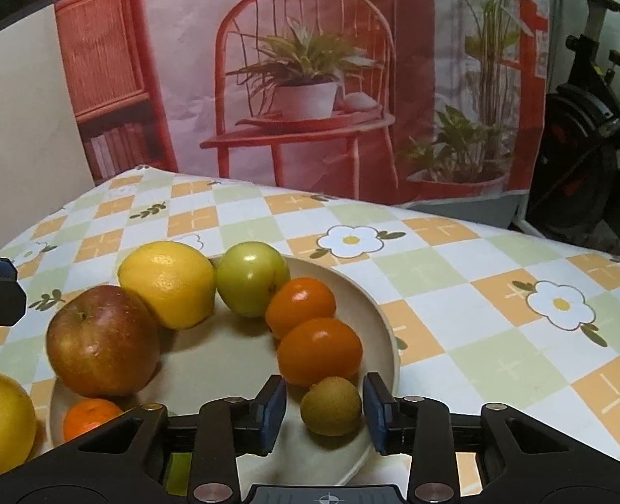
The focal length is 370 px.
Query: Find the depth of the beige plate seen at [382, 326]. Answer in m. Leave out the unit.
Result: 0.193
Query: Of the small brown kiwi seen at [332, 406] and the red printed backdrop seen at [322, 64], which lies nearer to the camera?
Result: small brown kiwi
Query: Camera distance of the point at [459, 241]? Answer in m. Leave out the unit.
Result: 0.310
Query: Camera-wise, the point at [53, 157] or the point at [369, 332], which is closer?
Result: point at [369, 332]
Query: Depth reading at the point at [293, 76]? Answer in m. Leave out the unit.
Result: 0.777
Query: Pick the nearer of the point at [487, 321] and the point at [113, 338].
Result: point at [113, 338]
